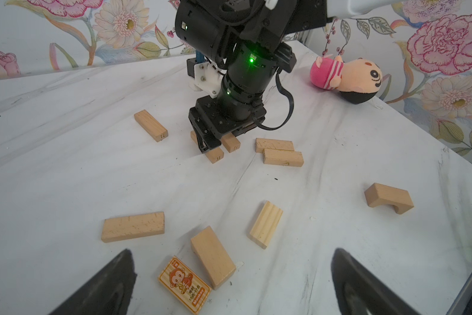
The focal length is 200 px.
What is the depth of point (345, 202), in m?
0.354
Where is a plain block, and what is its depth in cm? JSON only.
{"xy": [133, 227], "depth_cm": 26.7}
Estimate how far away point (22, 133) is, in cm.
35.1
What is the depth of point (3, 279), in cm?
22.7
